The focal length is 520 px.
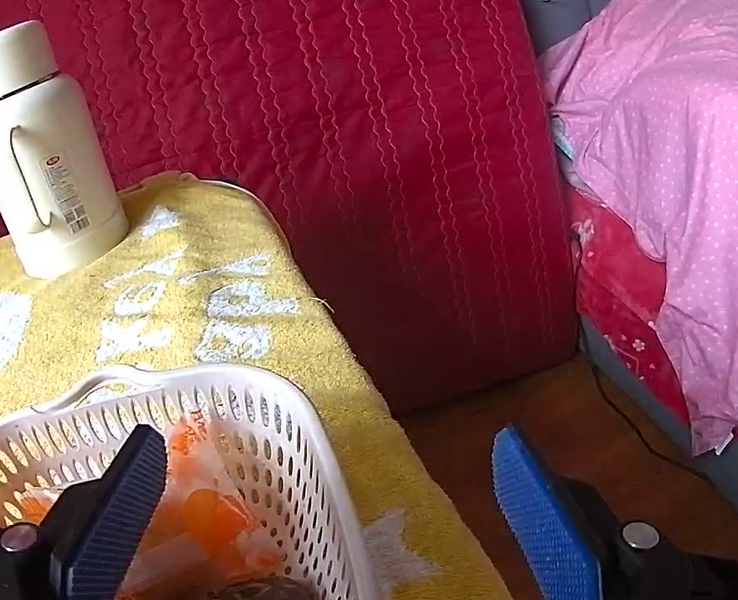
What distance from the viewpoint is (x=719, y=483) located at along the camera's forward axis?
0.807 meters

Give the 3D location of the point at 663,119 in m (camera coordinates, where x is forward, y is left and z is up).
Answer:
(0.843, -0.576, 0.343)

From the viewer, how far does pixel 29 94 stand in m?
0.365

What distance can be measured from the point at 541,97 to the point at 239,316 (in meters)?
0.973

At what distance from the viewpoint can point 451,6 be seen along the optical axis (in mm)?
955

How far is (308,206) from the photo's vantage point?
0.995m

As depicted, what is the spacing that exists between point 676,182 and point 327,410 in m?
0.866

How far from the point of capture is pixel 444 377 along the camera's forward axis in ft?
3.912

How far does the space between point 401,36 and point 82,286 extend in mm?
817

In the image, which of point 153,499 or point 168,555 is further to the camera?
point 168,555

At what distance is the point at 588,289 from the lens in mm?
1149

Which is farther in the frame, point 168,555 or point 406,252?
point 406,252

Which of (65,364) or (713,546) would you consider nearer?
(65,364)

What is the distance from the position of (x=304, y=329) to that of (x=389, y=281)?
751 millimetres

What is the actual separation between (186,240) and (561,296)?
990 mm

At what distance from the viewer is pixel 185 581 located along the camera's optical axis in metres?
0.162

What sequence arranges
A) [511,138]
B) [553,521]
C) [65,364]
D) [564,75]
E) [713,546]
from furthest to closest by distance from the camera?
[564,75] → [511,138] → [713,546] → [65,364] → [553,521]

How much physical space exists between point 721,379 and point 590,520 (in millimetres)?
892

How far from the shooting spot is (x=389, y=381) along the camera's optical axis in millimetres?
1155

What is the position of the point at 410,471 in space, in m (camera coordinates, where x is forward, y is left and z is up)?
(0.242, -0.021, -0.083)

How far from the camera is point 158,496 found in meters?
0.107

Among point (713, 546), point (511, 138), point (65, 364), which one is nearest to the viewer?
point (65, 364)

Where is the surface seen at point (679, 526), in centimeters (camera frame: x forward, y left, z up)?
(80.9, -61.3, -43.4)
